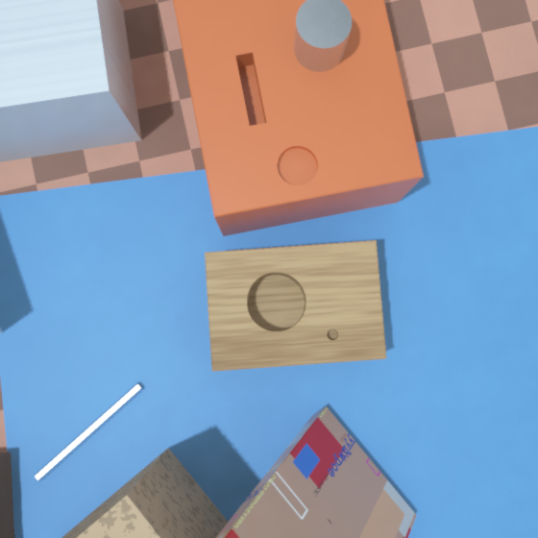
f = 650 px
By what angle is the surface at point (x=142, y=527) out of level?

0°

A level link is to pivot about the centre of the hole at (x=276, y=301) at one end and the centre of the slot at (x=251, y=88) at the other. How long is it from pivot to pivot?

82 millimetres

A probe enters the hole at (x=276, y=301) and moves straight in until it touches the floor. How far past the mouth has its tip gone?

14 millimetres

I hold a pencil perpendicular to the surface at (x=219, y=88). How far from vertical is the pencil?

0°

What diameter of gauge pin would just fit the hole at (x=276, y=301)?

24 millimetres

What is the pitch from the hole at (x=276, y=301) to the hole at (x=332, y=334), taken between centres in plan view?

27 millimetres

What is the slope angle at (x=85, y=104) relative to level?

90°

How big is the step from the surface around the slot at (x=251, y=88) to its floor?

12 millimetres

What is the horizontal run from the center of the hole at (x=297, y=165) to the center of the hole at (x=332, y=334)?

66 millimetres

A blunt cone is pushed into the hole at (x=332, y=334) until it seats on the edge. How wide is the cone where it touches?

5 millimetres

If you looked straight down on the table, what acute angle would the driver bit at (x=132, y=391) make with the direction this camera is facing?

47°

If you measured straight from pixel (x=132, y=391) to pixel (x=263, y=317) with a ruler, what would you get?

68 millimetres

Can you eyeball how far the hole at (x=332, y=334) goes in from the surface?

4 millimetres

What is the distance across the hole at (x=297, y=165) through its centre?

16 millimetres

